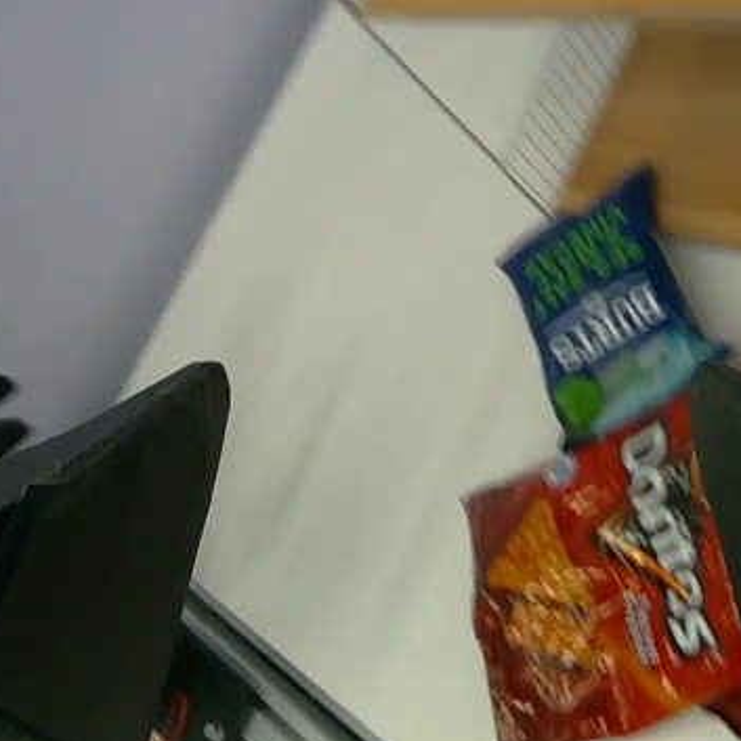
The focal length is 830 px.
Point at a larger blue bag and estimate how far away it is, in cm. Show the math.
Pixel: (620, 341)
Opposite edges: (536, 336), (676, 281)
Apparent span = √((676 − 536)² + (336 − 281)²) = 150 px
Real span ≈ 9.8 cm
Depth = focal length × real span ÷ apparent span = 830 × 9.8 ÷ 150 = 54.2 cm
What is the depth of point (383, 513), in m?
0.610
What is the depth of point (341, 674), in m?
0.573
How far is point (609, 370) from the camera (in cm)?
51.8
